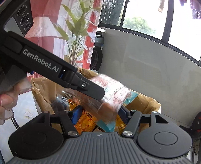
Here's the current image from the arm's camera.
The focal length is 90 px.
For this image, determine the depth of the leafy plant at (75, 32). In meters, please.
Somewhere near 0.581 meters.

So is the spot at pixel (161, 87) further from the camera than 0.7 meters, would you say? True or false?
true

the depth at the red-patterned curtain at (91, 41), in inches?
Depth: 29.5 inches.

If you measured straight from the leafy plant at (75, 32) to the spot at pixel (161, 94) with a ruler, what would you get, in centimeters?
139.7 centimeters or so.

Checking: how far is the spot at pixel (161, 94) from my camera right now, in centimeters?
I'd estimate 122.6 centimeters.

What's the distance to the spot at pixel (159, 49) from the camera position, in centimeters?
103.9 centimeters, roughly.

